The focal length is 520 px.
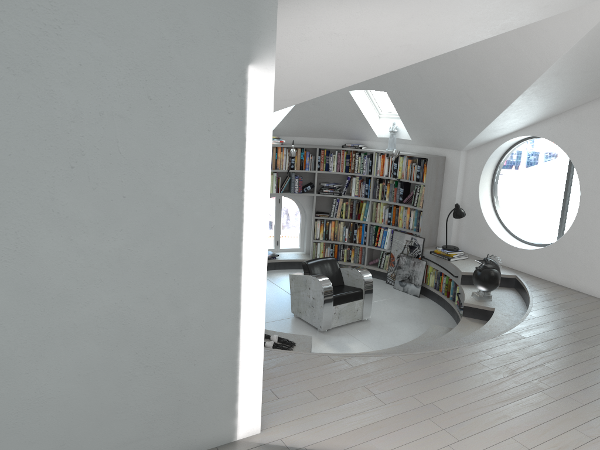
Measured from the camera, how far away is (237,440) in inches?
124

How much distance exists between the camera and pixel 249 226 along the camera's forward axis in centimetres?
291

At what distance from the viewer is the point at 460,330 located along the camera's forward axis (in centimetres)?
574

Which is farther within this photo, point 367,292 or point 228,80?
point 367,292

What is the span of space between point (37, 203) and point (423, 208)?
20.0 ft

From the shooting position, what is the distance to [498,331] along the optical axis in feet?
17.5

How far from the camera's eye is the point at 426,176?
24.8ft

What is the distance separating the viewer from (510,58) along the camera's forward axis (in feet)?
15.7

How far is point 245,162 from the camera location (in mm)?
2813

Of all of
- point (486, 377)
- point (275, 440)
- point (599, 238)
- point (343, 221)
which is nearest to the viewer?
point (275, 440)

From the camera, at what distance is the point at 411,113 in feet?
23.5

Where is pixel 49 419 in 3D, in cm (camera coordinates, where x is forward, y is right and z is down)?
(254, -123, 103)

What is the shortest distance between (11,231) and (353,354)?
356 cm

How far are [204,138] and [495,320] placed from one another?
14.0 feet

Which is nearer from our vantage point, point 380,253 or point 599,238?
point 599,238

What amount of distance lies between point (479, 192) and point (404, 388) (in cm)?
424

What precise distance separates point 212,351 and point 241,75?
1532mm

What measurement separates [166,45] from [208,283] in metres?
1.25

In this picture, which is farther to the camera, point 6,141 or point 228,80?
point 228,80

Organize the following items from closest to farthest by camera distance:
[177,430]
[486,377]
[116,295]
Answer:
[116,295], [177,430], [486,377]

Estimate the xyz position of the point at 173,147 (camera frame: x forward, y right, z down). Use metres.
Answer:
(2.59, -0.63, -0.31)

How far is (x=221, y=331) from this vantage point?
295 cm

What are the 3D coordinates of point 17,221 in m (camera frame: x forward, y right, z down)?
(2.30, -1.25, 0.05)
